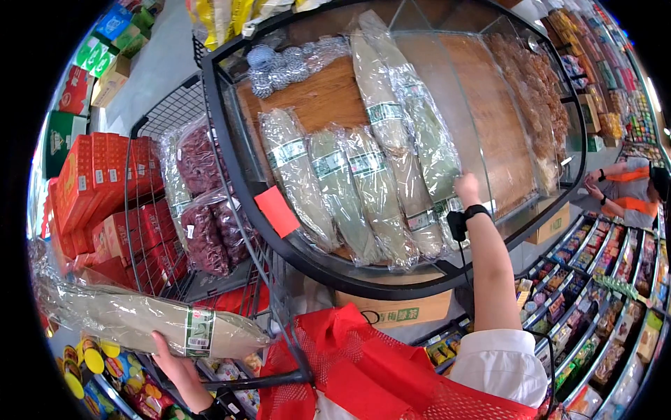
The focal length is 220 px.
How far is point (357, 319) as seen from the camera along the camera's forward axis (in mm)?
472

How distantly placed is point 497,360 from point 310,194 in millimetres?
514

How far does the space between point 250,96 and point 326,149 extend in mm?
299

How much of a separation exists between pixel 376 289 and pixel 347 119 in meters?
0.44

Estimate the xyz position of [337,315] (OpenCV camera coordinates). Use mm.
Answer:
(-43, 218, 486)

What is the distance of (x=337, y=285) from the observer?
1.433 feet

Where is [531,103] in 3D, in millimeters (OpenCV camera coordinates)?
(727, -500, 551)

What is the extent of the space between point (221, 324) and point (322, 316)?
0.913 feet

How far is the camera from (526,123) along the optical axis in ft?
2.04

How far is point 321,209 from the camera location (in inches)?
21.50

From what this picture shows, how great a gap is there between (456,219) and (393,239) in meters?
0.19

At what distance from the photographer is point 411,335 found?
4.808 feet

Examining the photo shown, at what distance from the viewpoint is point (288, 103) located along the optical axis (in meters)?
0.52

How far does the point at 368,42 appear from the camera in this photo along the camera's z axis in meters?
0.48

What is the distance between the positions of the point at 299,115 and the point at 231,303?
0.52 meters

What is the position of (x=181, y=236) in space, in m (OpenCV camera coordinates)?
(-0.657, 0.041, 0.618)

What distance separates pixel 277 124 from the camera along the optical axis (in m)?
0.49

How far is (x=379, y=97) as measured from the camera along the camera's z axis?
514 millimetres
